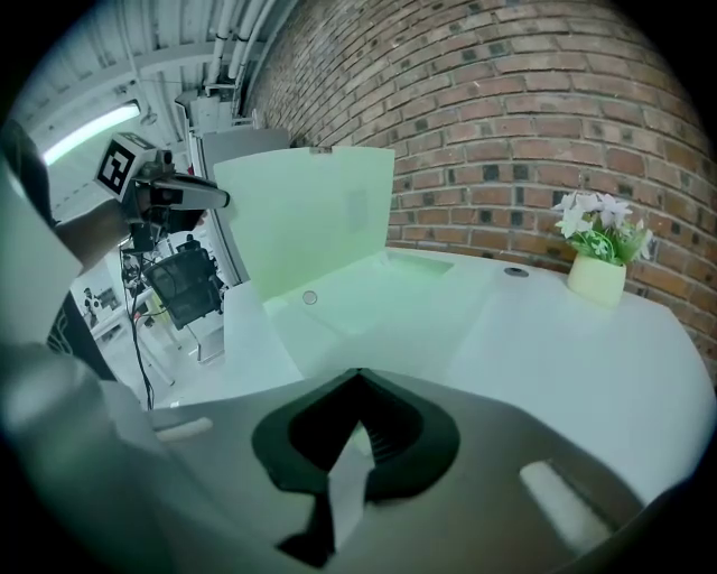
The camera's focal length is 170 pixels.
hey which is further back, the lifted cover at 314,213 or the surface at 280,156 The lifted cover at 314,213
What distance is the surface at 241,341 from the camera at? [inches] Approx. 10.5 inches
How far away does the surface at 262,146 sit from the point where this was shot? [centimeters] Approx. 71.7 centimeters
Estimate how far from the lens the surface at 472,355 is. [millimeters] Approx. 172 millimeters
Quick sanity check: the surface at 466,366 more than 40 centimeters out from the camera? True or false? False
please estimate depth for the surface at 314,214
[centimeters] Approx. 28.4 centimeters
